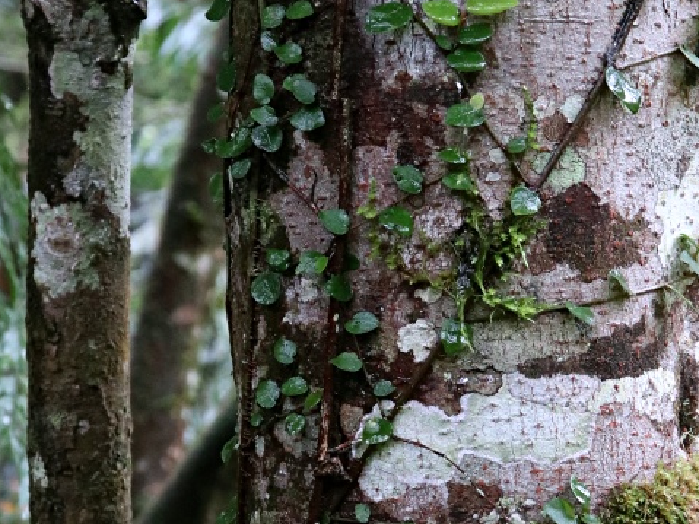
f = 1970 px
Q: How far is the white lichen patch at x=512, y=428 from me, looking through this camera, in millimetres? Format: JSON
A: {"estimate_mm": 763}
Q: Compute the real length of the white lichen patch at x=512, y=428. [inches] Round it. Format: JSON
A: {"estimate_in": 5}
